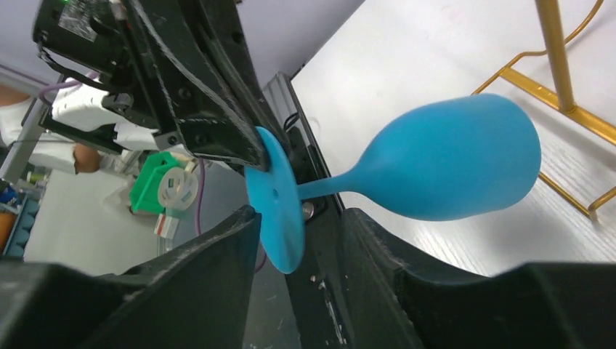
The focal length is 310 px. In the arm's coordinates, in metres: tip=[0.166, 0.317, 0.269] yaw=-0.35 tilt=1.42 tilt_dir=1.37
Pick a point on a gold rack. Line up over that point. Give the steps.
Gold rack: at (558, 101)
Spot straight below the gripper: (300, 211)
Offset right in the image ≈ 0.113 m
Offset up in the image ≈ 0.125 m
Image right, in the arm's axes = (cos(yaw), sin(yaw)) = (cos(-0.35), sin(-0.35)) = (0.939, -0.343)
Image up, in the arm's axes = (-sin(yaw), cos(yaw)) = (0.343, 0.939)
Move = offset right · image right + offset up · image up = 0.113 · (0.939, -0.343) + 0.125 · (0.343, 0.939) = (0.149, 0.079) m
New position = tip + move = (0.166, 0.317) + (0.149, 0.079) = (0.315, 0.396) m
Distance to move = √(0.149² + 0.079²) = 0.169 m
Lined up already (within 0.02 m)? 0.169 ≥ 0.02, so no
